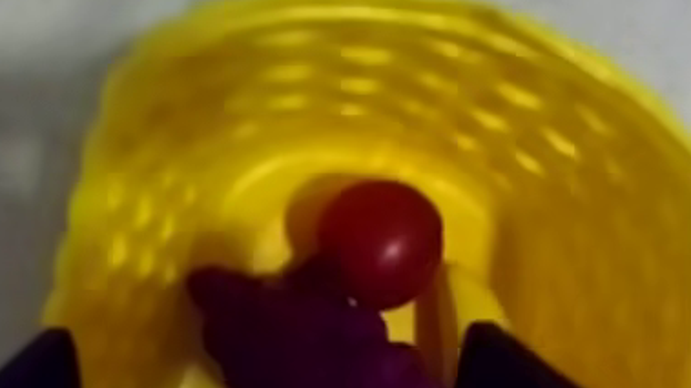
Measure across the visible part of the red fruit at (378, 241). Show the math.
Physical span ~ 4.9 cm
Edge pixels: (321, 213), (434, 269)
Apparent span = sqrt((434 - 321)**2 + (269 - 213)**2) = 126 px
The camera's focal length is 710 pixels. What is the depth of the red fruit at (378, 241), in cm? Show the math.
Depth = focal length * physical span / apparent span = 710 * 4.9 / 126 = 27.6 cm
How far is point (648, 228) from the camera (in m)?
0.207
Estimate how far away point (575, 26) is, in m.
0.309
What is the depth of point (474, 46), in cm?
21.2
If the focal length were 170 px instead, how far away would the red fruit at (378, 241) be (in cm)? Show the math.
Depth = focal length * physical span / apparent span = 170 * 4.9 / 126 = 6.6 cm
